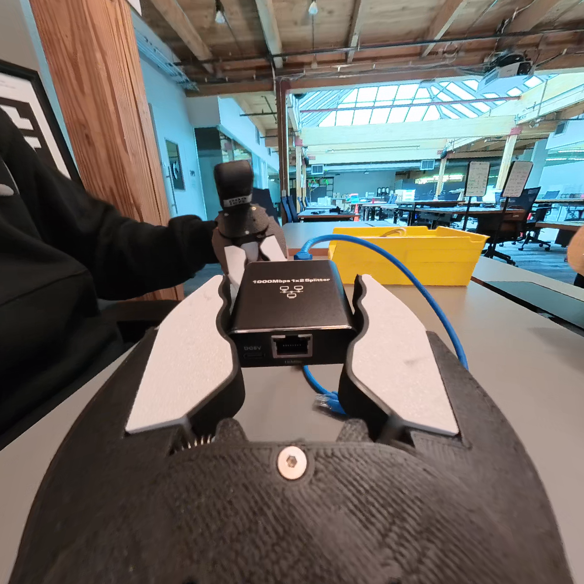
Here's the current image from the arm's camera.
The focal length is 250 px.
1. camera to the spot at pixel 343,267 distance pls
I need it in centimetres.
Roughly 51.7 cm.
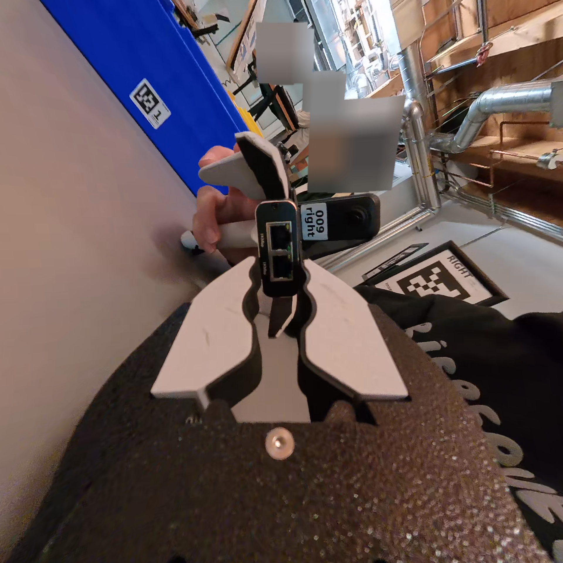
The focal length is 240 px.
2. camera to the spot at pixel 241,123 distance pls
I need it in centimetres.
Roughly 45.9 cm.
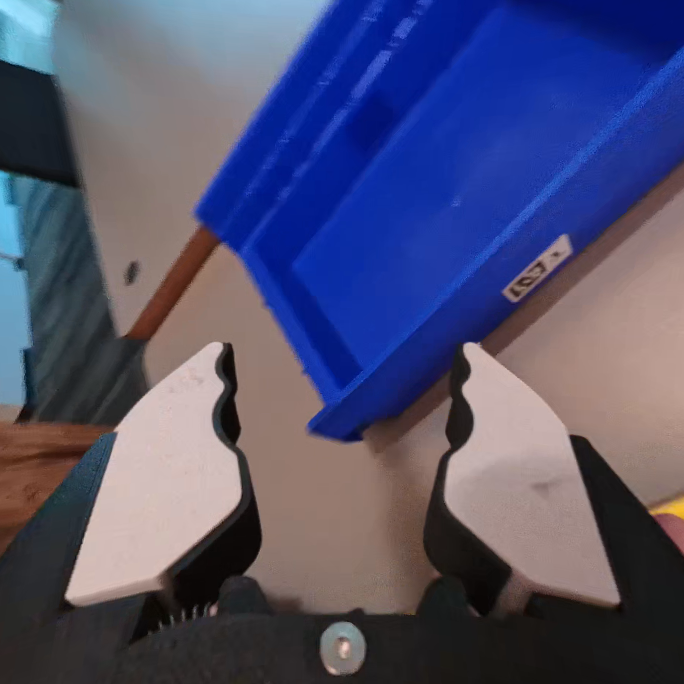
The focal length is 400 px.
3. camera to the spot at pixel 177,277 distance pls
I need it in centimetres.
Roughly 49.8 cm.
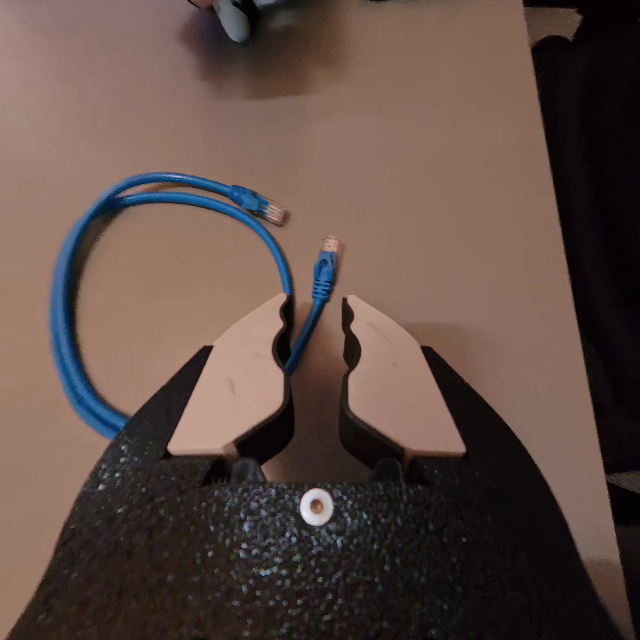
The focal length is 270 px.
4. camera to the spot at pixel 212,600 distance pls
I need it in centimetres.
Roughly 3.9 cm.
